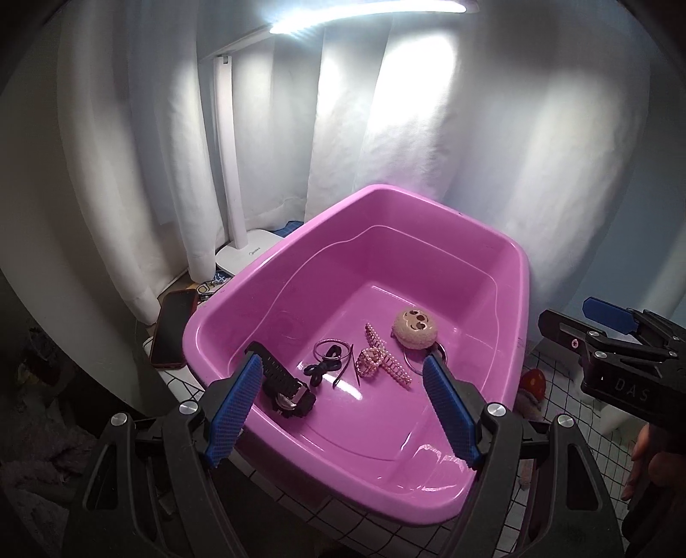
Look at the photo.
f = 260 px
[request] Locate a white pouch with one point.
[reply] I don't see the white pouch anywhere in the frame.
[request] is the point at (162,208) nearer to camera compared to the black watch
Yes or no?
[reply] No
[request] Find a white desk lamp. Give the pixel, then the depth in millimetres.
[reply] (233,171), 395 millimetres
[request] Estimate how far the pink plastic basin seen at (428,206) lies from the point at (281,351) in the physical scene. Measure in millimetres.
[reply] ~285 millimetres
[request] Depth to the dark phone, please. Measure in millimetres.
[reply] 376 millimetres from the camera.
